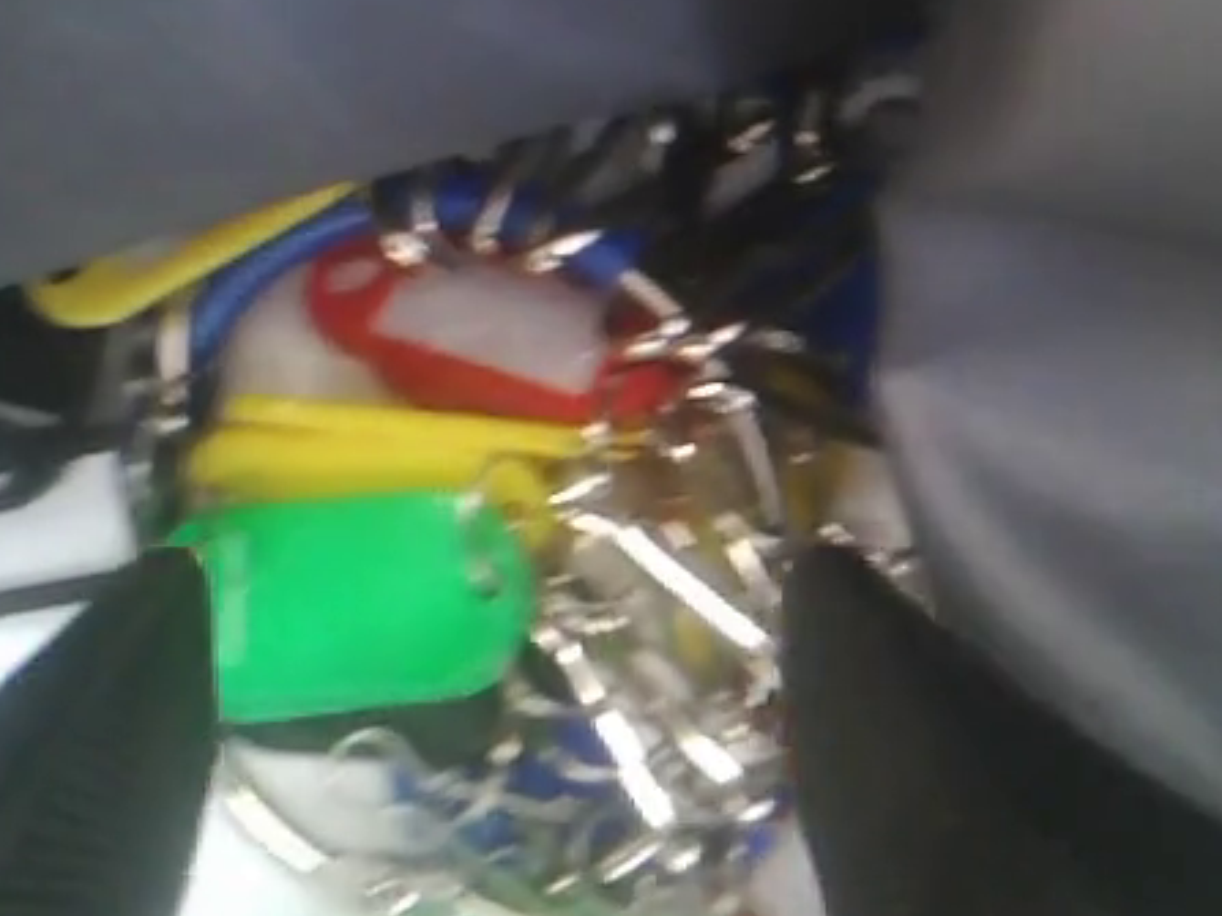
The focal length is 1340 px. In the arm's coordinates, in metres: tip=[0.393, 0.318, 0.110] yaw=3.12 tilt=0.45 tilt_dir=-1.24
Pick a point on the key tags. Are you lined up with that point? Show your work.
Key tags: at (364, 600)
Where the gripper would land: (545, 603)
Gap right in the image: about -0.020 m
Gap up in the image: about 0.001 m
Image right, in the arm's axes = (cos(yaw), sin(yaw)) = (cos(3.12), sin(3.12)) = (-1.000, 0.022)
Image up, in the arm's axes = (-sin(yaw), cos(yaw)) = (-0.022, -1.000)
Move = gap right * image right + gap up * image up = -0.020 * (-1.000, 0.022) + 0.001 * (-0.022, -1.000) = (0.020, -0.001) m
Goal = tip + move = (0.393, 0.318) + (0.020, -0.001) = (0.413, 0.317) m
Distance to move = sqrt(0.020^2 + (-0.001)^2) = 0.02002 m
Lined up (within 0.02 m)? 0.02002 >= 0.02, so no
